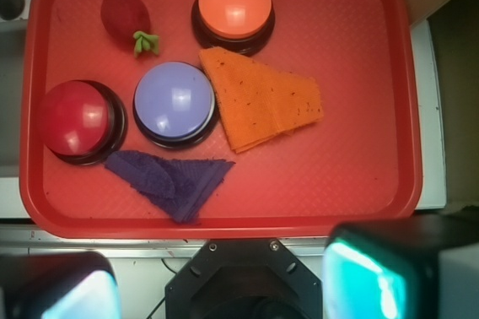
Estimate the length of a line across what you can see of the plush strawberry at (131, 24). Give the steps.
Physical size: about 4.6 cm
Edge pixels: (110, 35), (148, 16)
Apparent size = sqrt((148 - 110)^2 + (35 - 16)^2) = 42 px
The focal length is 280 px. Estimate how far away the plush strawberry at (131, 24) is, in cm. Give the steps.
Depth = focal length * physical size / apparent size = 280 * 4.6 / 42 = 30.7 cm
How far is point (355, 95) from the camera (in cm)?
32.2
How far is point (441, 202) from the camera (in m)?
0.322
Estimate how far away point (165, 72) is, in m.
0.282
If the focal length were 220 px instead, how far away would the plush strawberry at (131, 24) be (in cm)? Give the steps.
Depth = focal length * physical size / apparent size = 220 * 4.6 / 42 = 24.1 cm
